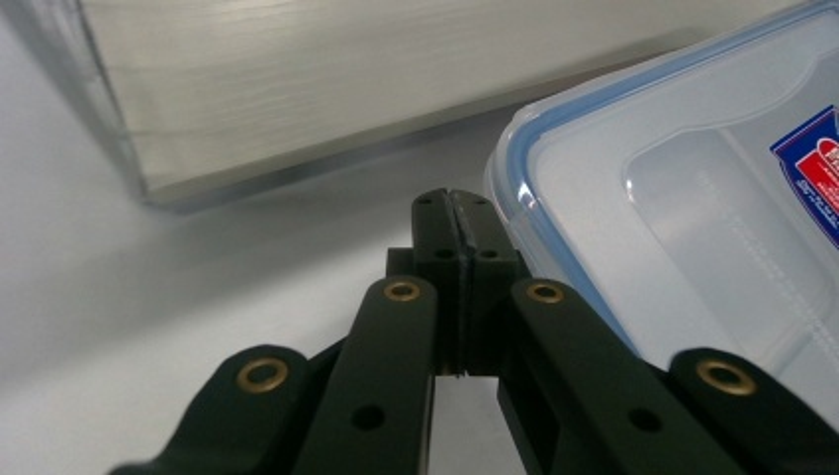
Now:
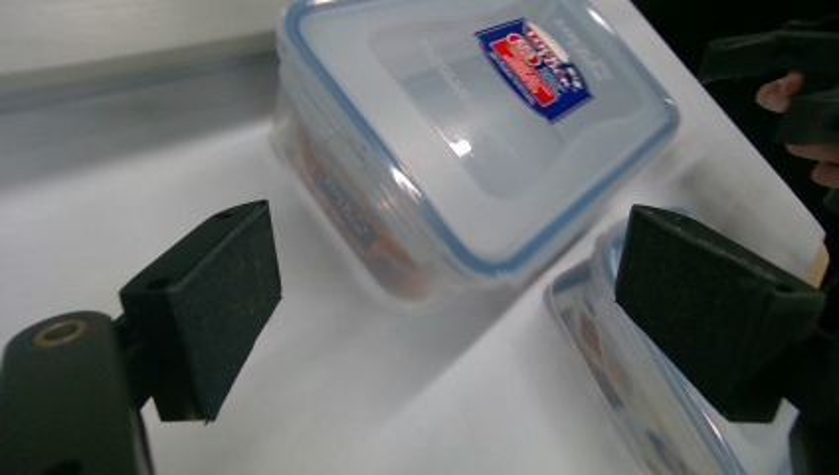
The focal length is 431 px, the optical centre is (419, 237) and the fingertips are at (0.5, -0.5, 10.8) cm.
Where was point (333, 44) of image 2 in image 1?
[572, 186]
